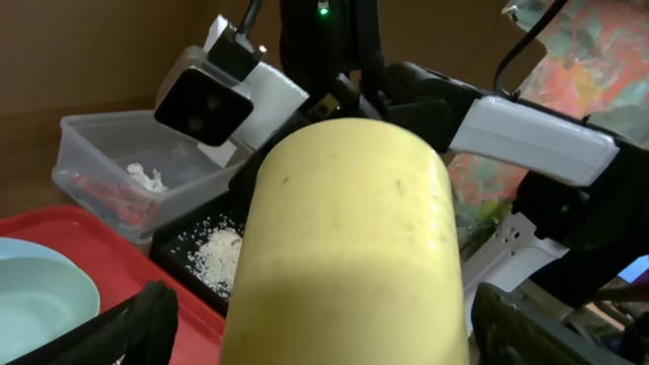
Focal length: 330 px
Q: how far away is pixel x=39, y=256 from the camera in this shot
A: About 37.0 centimetres.
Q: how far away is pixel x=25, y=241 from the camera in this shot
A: About 37.1 centimetres.
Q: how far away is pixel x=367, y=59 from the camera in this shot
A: About 24.5 centimetres.
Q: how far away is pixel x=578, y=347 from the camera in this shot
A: About 6.0 centimetres.
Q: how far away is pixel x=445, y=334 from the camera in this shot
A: About 7.6 centimetres.
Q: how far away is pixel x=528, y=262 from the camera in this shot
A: About 38.1 centimetres.
